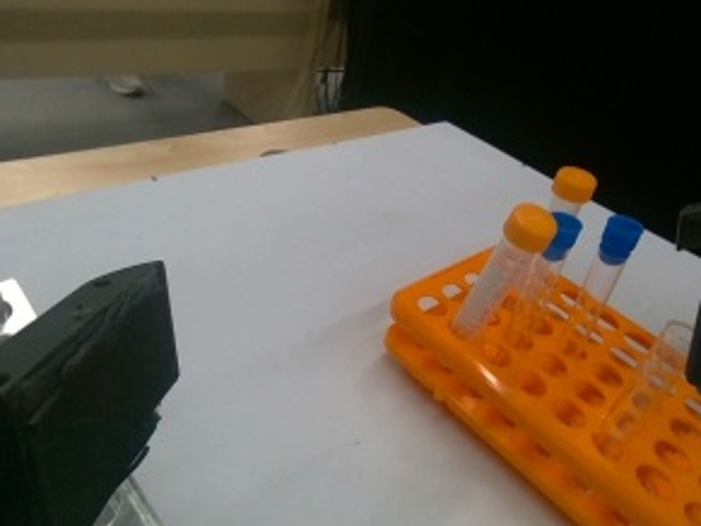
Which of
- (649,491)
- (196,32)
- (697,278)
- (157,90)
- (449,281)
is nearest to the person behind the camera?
(649,491)

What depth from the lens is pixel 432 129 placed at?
64.9 centimetres

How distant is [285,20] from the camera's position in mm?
1735

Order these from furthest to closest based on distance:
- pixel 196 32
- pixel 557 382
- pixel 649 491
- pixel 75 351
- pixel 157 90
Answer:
1. pixel 157 90
2. pixel 196 32
3. pixel 557 382
4. pixel 649 491
5. pixel 75 351

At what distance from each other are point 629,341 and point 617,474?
11.2 cm

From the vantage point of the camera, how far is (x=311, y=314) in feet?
1.11

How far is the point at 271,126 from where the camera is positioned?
0.61 meters

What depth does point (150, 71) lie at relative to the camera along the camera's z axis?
157.8 centimetres

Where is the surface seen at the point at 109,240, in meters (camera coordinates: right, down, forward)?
(-0.163, -0.015, 0.361)

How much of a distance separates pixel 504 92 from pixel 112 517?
1356 millimetres

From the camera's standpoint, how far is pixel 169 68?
5.268ft

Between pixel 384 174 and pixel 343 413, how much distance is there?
29.6 centimetres

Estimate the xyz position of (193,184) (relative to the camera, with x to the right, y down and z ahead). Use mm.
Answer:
(-129, -65, 439)

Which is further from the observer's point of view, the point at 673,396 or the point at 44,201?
the point at 44,201

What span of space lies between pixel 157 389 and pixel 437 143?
22.34 inches

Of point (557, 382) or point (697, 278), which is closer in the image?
point (557, 382)

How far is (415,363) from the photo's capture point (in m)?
0.29

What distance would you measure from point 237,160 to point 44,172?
0.17m

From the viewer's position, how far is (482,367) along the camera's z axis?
259mm

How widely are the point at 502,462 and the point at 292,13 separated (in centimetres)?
175.3

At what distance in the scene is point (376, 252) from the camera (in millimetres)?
409

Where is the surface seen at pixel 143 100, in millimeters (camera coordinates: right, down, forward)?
(-846, -667, 2179)

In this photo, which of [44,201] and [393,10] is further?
[393,10]
